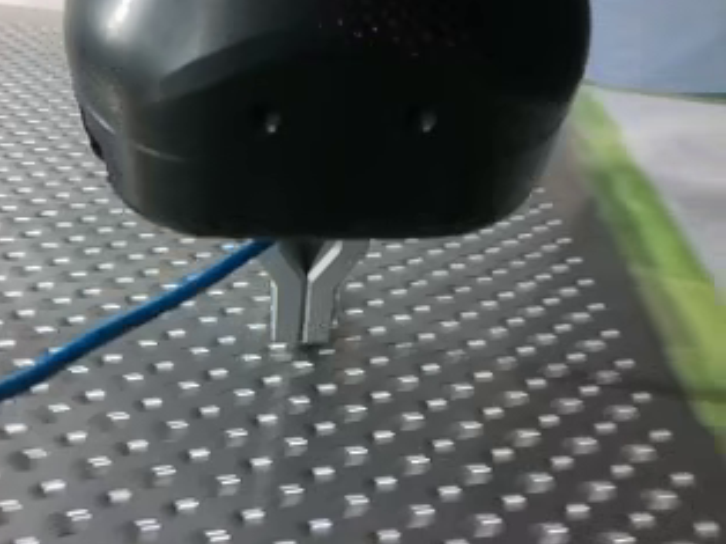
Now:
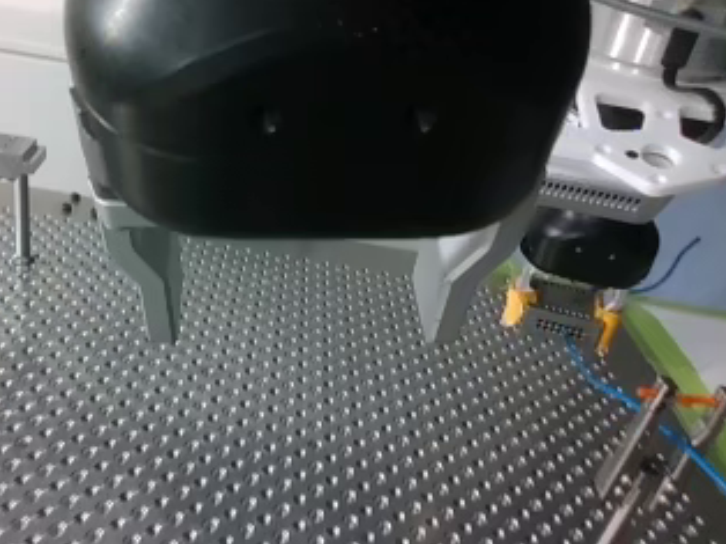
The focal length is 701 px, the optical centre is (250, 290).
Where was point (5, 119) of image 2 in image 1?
out of view
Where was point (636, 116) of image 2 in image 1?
out of view
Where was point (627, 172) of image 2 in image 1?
out of view
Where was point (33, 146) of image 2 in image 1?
out of view
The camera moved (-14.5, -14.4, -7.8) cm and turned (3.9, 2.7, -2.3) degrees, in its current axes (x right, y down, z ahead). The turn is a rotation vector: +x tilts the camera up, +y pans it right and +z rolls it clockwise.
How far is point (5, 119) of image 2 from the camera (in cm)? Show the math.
Same point in image 1: out of view, so can't triangulate
Depth ≈ 118.8 cm
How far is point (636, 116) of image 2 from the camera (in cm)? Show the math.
Same point in image 1: out of view, so can't triangulate
Depth ≈ 32.4 cm
